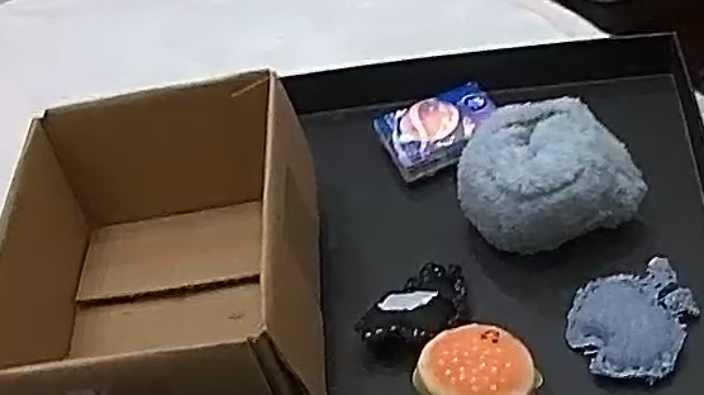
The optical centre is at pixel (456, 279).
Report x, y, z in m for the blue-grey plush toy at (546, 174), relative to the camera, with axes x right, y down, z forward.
(0.042, -0.031, 0.466)
